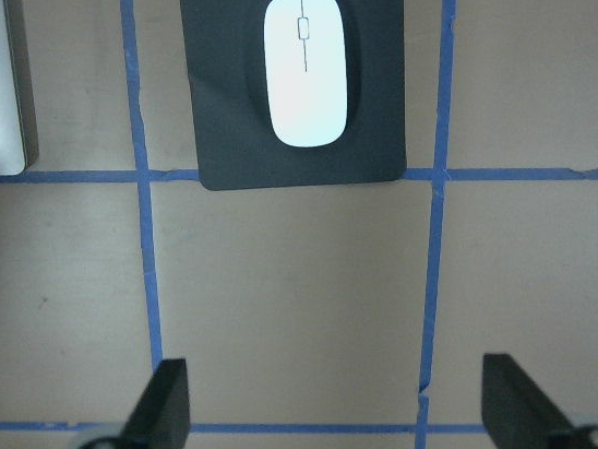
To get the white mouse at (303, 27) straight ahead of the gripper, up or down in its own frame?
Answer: up
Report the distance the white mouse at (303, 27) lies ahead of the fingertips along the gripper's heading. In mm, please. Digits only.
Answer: 219
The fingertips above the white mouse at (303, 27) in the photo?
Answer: no
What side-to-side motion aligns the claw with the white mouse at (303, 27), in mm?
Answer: 6 to the left
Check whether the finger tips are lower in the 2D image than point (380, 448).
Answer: no
